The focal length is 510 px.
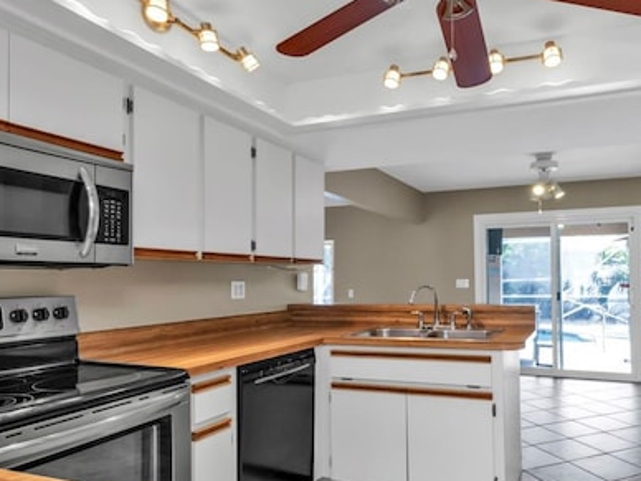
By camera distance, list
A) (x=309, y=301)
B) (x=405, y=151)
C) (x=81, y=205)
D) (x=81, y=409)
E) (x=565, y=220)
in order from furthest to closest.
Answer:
(x=565, y=220) → (x=309, y=301) → (x=405, y=151) → (x=81, y=205) → (x=81, y=409)

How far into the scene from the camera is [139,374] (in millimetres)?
1897

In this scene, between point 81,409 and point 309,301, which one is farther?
point 309,301

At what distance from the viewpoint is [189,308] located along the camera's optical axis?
116 inches

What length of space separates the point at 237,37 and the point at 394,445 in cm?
215

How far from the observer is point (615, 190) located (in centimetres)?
540

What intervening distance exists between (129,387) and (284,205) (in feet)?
5.54

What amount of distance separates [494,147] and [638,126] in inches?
32.8

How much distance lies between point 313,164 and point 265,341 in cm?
136

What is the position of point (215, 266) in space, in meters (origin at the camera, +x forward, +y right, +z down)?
(3.18, -0.60, 0.17)

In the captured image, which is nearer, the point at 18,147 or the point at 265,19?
the point at 18,147

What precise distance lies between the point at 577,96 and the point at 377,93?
1015 millimetres

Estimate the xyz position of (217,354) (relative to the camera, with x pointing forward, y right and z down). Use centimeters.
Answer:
(228, -43, 50)

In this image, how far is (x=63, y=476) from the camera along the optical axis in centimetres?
156

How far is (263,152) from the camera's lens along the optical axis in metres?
3.09

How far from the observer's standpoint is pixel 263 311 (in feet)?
11.7

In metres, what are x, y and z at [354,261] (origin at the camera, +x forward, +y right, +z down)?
(7.01, 0.49, 0.30)

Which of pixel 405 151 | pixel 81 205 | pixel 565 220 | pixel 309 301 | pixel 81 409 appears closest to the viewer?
pixel 81 409

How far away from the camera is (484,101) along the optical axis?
8.10 feet

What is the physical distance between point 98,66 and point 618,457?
141 inches

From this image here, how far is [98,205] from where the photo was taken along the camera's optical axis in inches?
79.8

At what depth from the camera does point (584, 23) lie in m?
2.18

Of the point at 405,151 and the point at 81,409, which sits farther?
the point at 405,151
